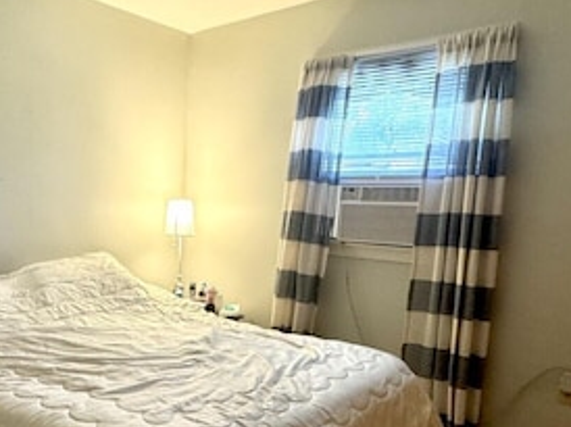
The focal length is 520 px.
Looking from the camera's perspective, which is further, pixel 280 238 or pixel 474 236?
pixel 280 238

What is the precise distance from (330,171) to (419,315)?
101cm

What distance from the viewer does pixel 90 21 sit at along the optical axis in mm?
3400

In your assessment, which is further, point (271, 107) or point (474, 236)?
point (271, 107)

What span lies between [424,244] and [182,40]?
2331 mm

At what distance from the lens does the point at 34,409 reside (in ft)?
4.34

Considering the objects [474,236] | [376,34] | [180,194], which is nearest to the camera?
[474,236]

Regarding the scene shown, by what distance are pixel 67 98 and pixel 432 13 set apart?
2115 millimetres

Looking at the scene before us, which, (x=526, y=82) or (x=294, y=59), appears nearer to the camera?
(x=526, y=82)

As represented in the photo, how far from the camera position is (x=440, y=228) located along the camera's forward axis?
287cm

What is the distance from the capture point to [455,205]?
2.84 m

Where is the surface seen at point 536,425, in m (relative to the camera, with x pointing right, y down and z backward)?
(1.20, 1.06, -2.65)

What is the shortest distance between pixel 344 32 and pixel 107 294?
6.78 feet

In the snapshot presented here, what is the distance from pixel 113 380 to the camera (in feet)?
5.37

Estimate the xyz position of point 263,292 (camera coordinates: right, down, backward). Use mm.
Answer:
(-177, 571, -3616)

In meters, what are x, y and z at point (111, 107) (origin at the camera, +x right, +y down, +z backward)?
(-1.19, -0.69, -3.52)

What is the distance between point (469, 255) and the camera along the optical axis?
2766mm

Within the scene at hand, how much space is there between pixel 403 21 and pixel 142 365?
2.37 meters

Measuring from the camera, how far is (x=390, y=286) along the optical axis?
3160 mm

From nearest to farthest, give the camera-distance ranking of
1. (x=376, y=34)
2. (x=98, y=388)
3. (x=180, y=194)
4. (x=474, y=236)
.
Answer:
(x=98, y=388), (x=474, y=236), (x=376, y=34), (x=180, y=194)

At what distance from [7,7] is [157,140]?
1247mm

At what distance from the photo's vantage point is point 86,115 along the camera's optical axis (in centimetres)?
336

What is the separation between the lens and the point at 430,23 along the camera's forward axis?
314 centimetres
